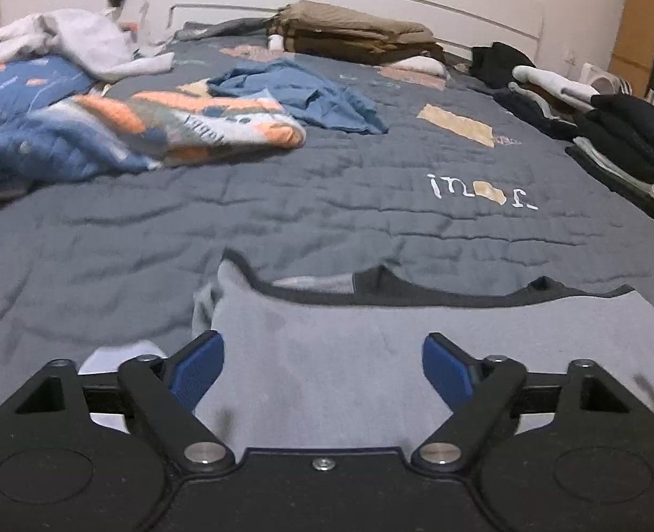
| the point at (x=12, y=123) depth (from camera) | 0.331 m |
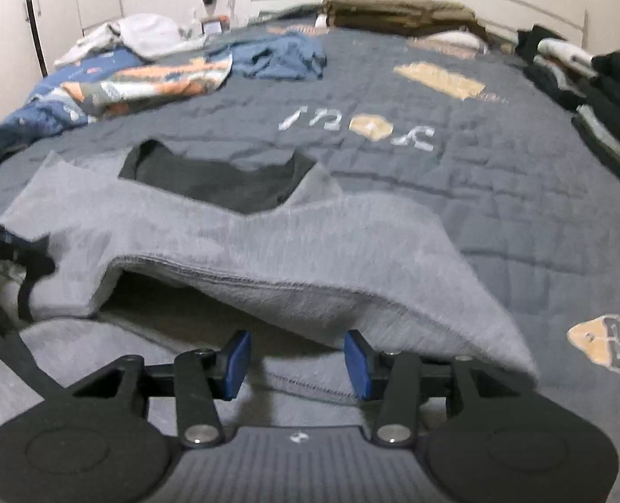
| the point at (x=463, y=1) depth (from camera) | 1.068 m |
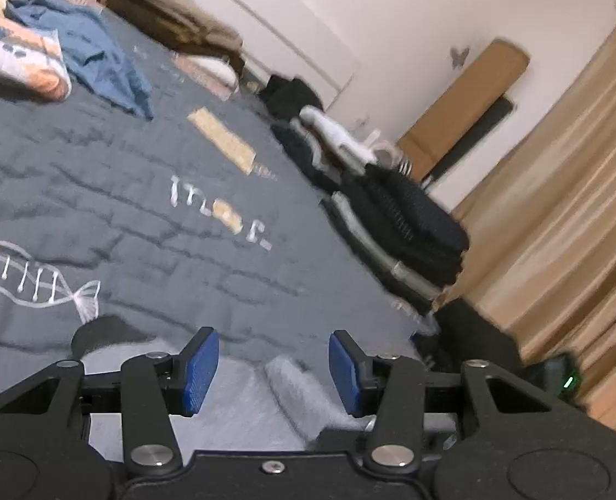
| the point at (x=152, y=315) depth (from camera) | 0.332 m |
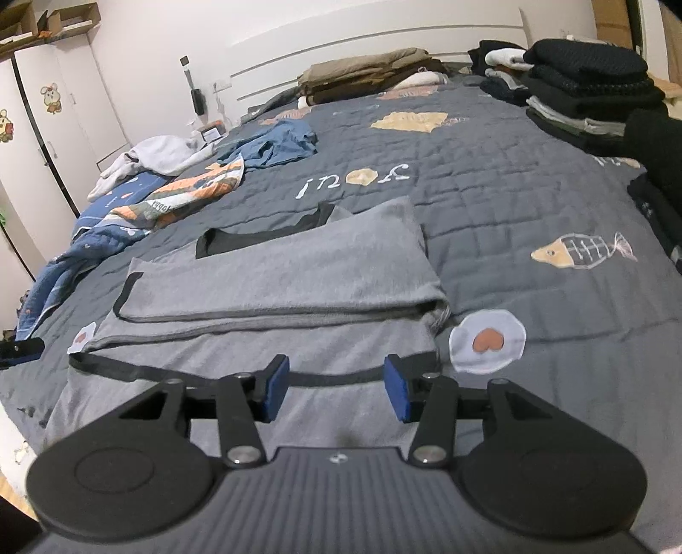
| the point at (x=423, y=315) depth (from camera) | 0.266 m |
